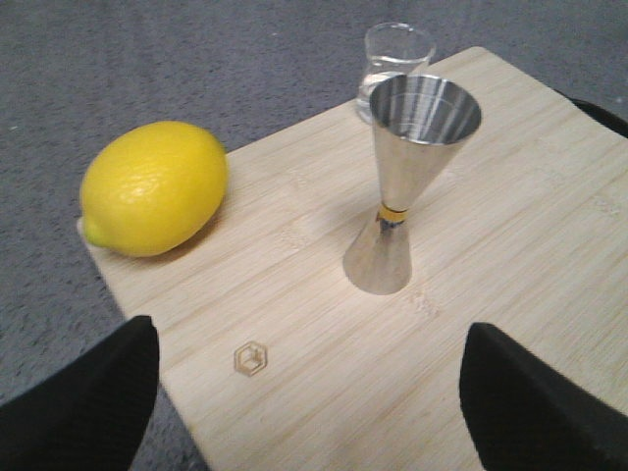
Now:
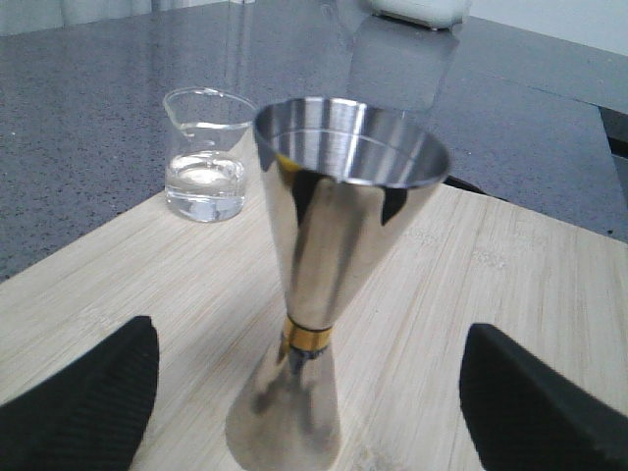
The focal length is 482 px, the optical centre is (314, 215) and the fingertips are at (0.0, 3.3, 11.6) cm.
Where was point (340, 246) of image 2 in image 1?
[402, 170]
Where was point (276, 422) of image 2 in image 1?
[368, 257]
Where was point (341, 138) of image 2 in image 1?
[428, 99]
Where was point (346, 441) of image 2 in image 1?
[411, 284]
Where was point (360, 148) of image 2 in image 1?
[439, 106]
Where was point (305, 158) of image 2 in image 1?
[403, 112]
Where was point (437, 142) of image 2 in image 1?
[478, 108]
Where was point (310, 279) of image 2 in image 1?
[389, 182]
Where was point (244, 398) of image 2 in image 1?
[357, 241]
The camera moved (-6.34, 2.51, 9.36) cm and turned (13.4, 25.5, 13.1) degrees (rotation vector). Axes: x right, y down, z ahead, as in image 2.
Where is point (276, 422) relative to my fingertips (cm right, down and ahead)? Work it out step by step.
Same point in image 1: (368, 257)
Lens distortion: small
With the camera's turn undone = (368, 257) rotated by (-13.4, -25.5, -13.1) degrees = (169, 392)
Parallax in x = 169 - 276 = -107 px
Pixels from centre = 169 - 314 = -145 px
Depth = (focal length * move right - pixels from centre * move ahead) / parallax = (482 * (-6.34) - (-145) * 9.36) / (-107) = (-3055.88 - (-1357.2)) / (-107) = -1698.68 / (-107) = 15.9 cm
Right of the camera = (x - centre x) * depth / focal length = (276 - 314) * 15.9 / 482 = -1.3 cm
Down from the camera = (y - centre y) * depth / focal length = (422 - 215) * 15.9 / 482 = 6.8 cm
From the fingertips = (right, down, depth) - fingertips = (-1.3, 6.8, 15.9) - (0.0, 3.3, 11.6) = (-1.3, 3.5, 4.3) cm
Between the fingers? no
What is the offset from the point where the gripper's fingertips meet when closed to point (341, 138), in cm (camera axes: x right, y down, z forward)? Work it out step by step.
Same point in image 1: (428, 99)
Lens distortion: small
With the camera's turn undone = (428, 99) rotated by (-13.4, -25.5, -13.1) degrees = (195, 217)
Parallax in x = 195 - 341 = -146 px
Pixels from centre = 195 - 314 = -119 px
Depth = (focal length * move right - pixels from centre * move ahead) / parallax = (482 * (-6.34) - (-119) * 9.36) / (-146) = (-3055.88 - (-1113.84)) / (-146) = -1942.04 / (-146) = 13.3 cm
Right of the camera = (x - centre x) * depth / focal length = (341 - 314) * 13.3 / 482 = 0.7 cm
Down from the camera = (y - centre y) * depth / focal length = (138 - 215) * 13.3 / 482 = -2.1 cm
From the fingertips = (right, down, depth) - fingertips = (0.7, -2.1, 13.3) - (0.0, 3.3, 11.6) = (0.7, -5.4, 1.7) cm
Between the fingers? no
